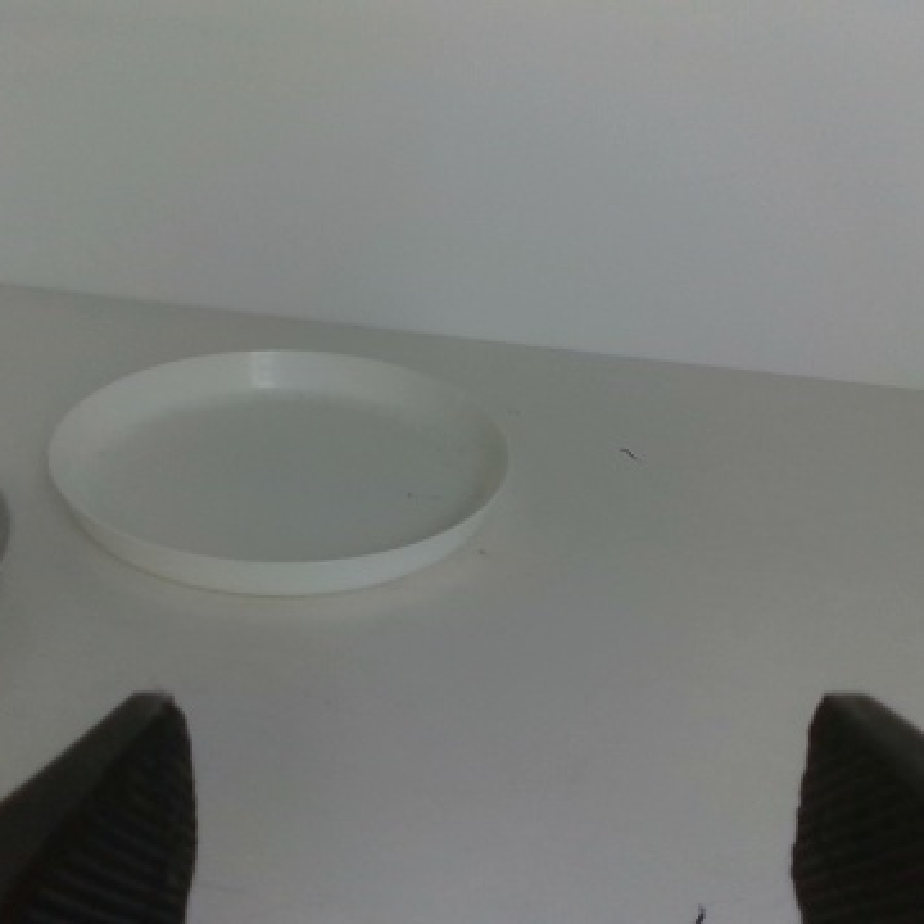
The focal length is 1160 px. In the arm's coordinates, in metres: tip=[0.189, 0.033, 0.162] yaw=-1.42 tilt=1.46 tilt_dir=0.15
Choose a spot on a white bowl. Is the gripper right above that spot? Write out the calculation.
White bowl: at (278, 468)
Where the gripper would land: below the picture
Error right in the picture ≈ -0.069 m
Error up in the picture ≈ 0.349 m
Picture right, in the arm's axes = (cos(yaw), sin(yaw)) = (cos(-1.42), sin(-1.42)) = (0.150, -0.989)
Picture up, in the arm's axes = (-sin(yaw), cos(yaw)) = (0.989, 0.150)
Move = error right × picture right + error up × picture up = -0.069 × (0.150, -0.989) + 0.349 × (0.989, 0.150) = (0.335, 0.121) m
New position = tip + move = (0.189, 0.033) + (0.335, 0.121) = (0.524, 0.154) m
Distance to move = √(0.335² + 0.121²) = 0.356 m
Lined up (within 0.02 m)? 0.356 ≥ 0.02, so no
